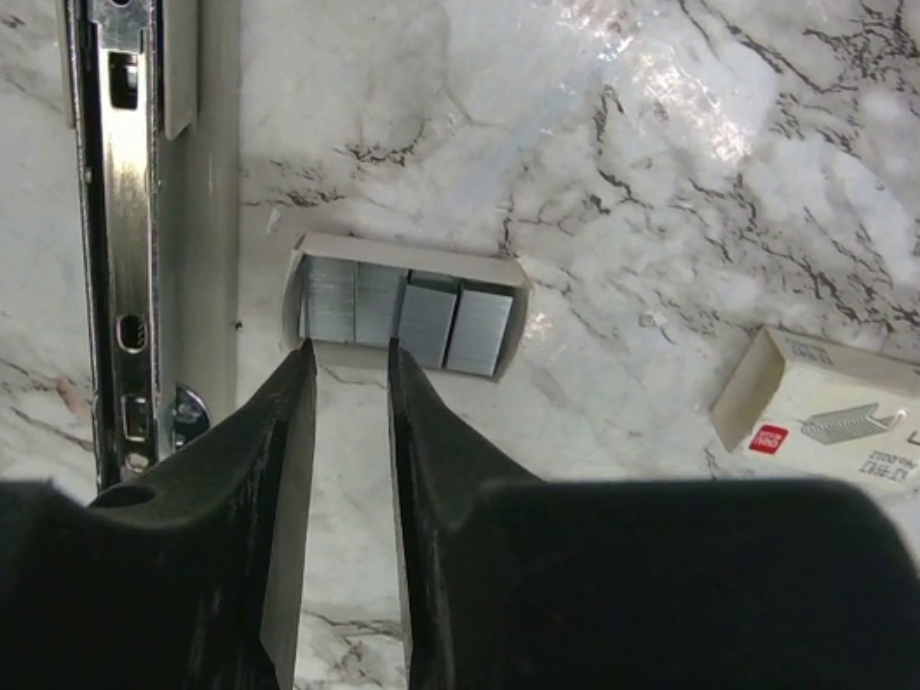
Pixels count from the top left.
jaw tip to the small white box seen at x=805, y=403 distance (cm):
11.9
